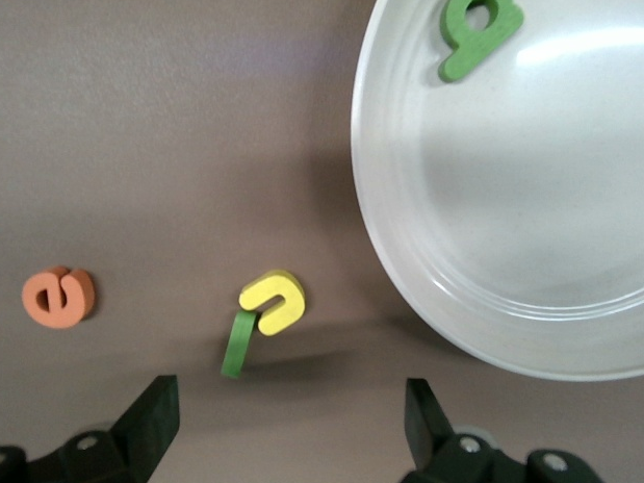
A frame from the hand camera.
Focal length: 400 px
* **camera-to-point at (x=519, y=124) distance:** 15.6 cm
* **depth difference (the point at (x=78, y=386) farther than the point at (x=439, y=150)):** 2.7 cm
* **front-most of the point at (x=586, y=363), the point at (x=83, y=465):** The point at (x=83, y=465)
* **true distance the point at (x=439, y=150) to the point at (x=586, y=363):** 10.7 cm
